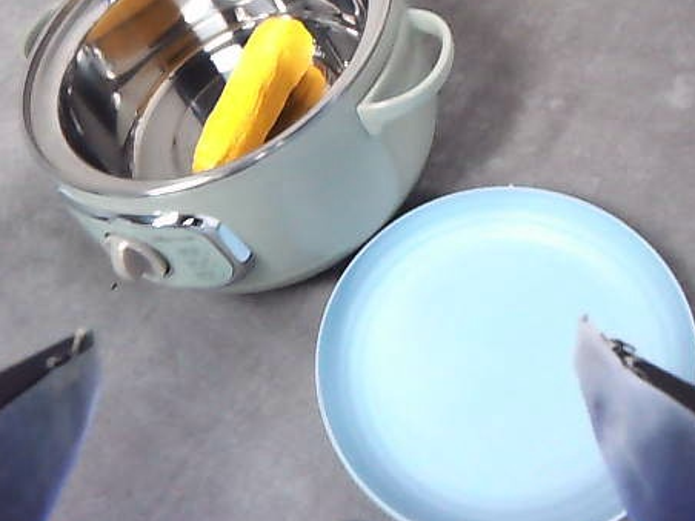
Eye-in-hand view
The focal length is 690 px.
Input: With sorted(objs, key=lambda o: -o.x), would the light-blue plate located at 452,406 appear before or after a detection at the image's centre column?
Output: Before.
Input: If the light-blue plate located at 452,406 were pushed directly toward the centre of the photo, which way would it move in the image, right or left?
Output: Left.
